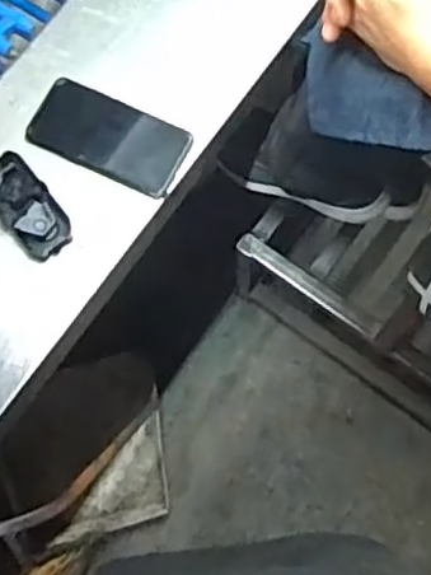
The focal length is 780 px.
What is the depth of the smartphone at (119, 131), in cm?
81.3
